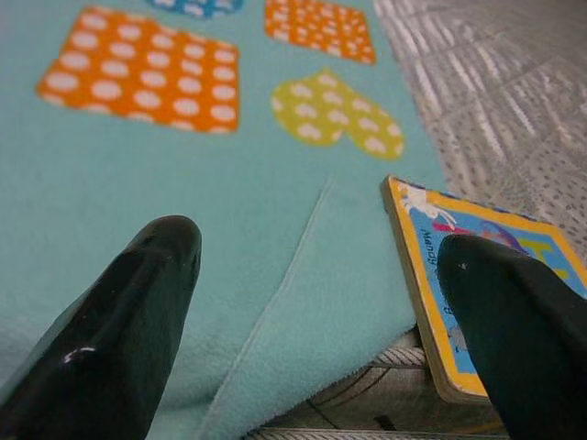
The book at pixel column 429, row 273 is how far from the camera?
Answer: 9.2in
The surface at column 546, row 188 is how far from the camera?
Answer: 15.1in
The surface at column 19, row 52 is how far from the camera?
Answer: 10.1in
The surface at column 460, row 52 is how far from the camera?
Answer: 21.8in
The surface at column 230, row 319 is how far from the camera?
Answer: 7.1in
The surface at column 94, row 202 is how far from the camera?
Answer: 8.0in
